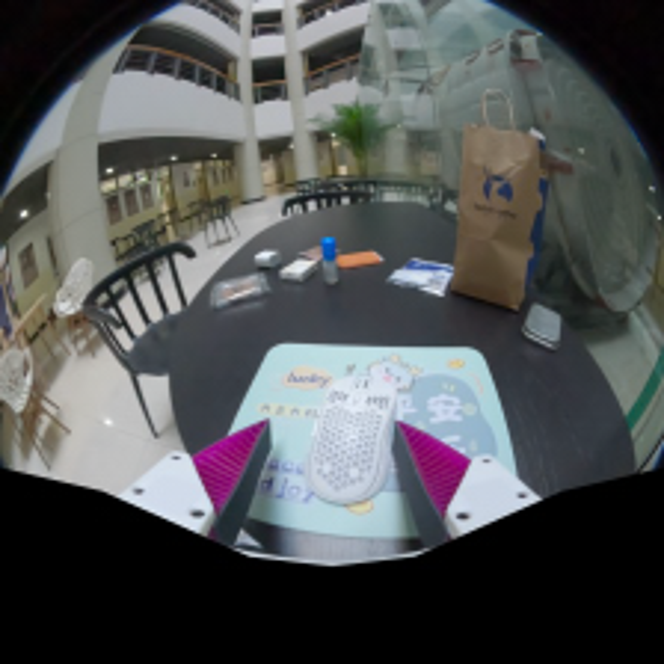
Tell me which of pixel x=428, y=318 and pixel x=324, y=259 sits nearer to the lens.
pixel x=428, y=318
What's the depth of pixel x=339, y=354 in this frame, in mm?
327 millimeters
Pick the nearer of pixel x=309, y=374 and pixel x=303, y=508.
pixel x=303, y=508
Estimate how far from the lens pixel x=517, y=208 is. Measure in mm.
265 millimeters
What's the depth of pixel x=250, y=351 in this frame, in mm?
350 millimeters
What is the direct line distance between pixel x=324, y=259 and pixel x=428, y=318, in mm?
227 millimeters
